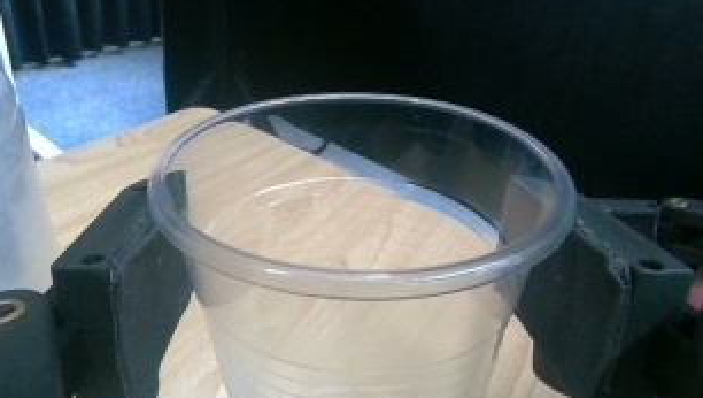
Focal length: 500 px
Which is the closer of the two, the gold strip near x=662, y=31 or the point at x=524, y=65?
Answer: I can't spot any gold strip.
